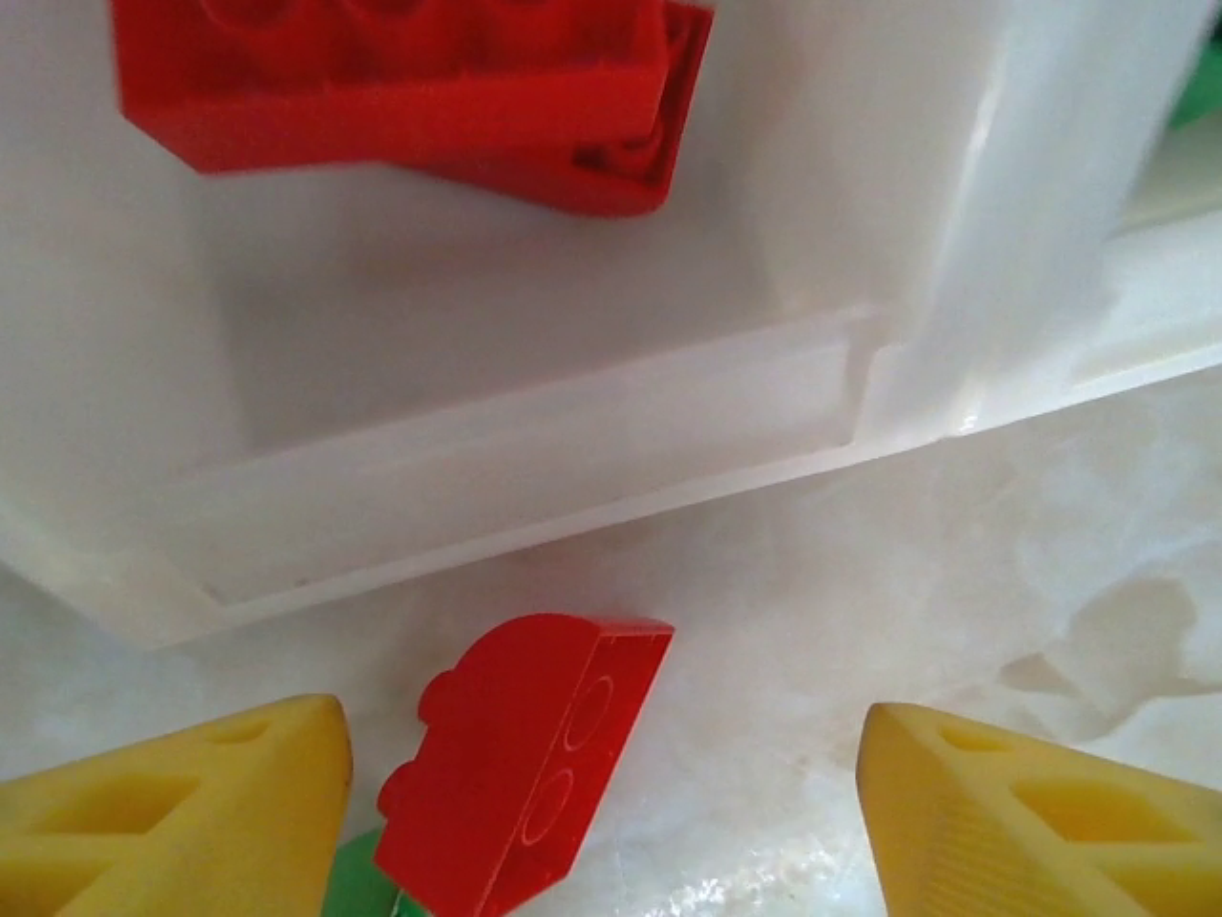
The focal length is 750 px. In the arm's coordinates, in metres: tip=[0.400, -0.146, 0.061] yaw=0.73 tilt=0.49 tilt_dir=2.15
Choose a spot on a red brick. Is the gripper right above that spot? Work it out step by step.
Red brick: pixel (526, 755)
Where the gripper would land: (594, 695)
Offset right in the image ≈ -0.010 m
Offset up in the image ≈ -0.006 m
Image right, in the arm's axes = (cos(yaw), sin(yaw)) = (cos(0.73), sin(0.73)) = (0.745, 0.667)
Image up, in the arm's axes = (-sin(yaw), cos(yaw)) = (-0.667, 0.745)
Move = offset right × image right + offset up × image up = -0.010 × (0.745, 0.667) + (-0.006) × (-0.667, 0.745) = (-0.003, -0.011) m
Goal = tip + move = (0.400, -0.146) + (-0.003, -0.011) = (0.397, -0.157) m
Distance to move = √((-0.003)² + (-0.011)²) = 0.011 m
Lined up (within 0.02 m)? 0.011 < 0.02, so yes
